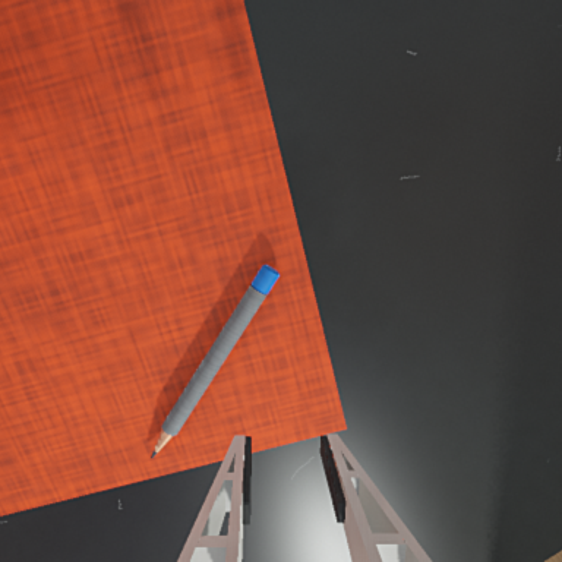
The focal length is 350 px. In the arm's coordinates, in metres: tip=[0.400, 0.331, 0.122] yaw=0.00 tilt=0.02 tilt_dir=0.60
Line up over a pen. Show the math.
Pen: at (217, 354)
Spot straight below the gripper: (273, 360)
Offset right in the picture ~ -0.031 m
Offset up in the picture ~ 0.009 m
Picture right, in the arm's axes = (cos(yaw), sin(yaw)) = (cos(0.00), sin(0.00)) = (1.000, 0.000)
Picture up, in the arm's axes = (-sin(yaw), cos(yaw)) = (0.000, 1.000)
Move = offset right * picture right + offset up * picture up = -0.031 * (1.000, 0.000) + 0.009 * (0.000, 1.000) = (-0.031, 0.009) m
Target = tip + move = (0.400, 0.331) + (-0.031, 0.009) = (0.369, 0.340) m
Length of the move = sqrt((-0.031)**2 + 0.009**2) = 0.032 m
Lined up before moving (within 0.02 m)? 0.032 >= 0.02, so no
